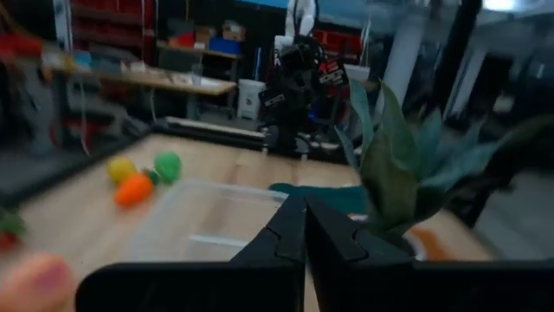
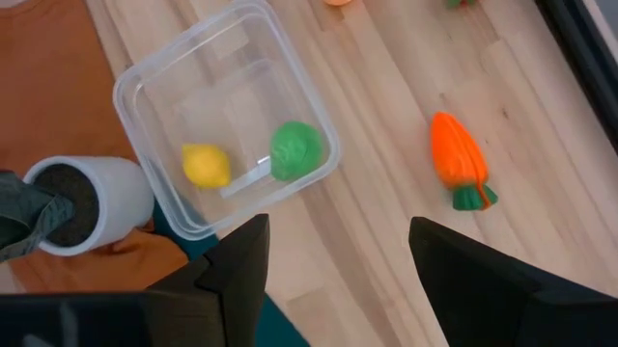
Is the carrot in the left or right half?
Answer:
Right.
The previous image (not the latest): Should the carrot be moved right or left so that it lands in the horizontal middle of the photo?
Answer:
Right.
